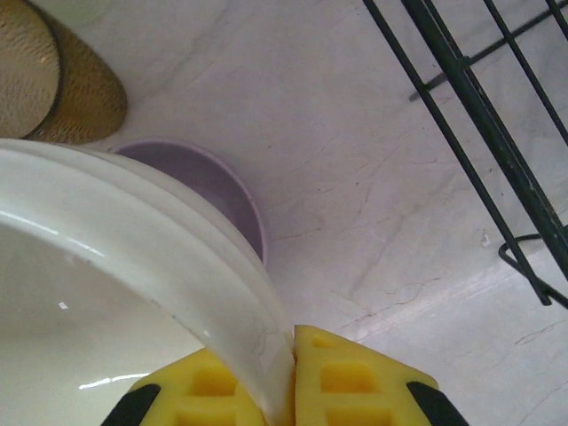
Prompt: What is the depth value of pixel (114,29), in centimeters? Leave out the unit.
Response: 23.3

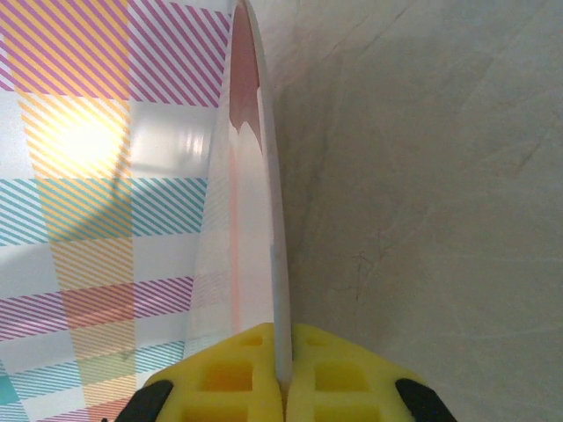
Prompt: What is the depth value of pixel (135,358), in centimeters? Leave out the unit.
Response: 59.9

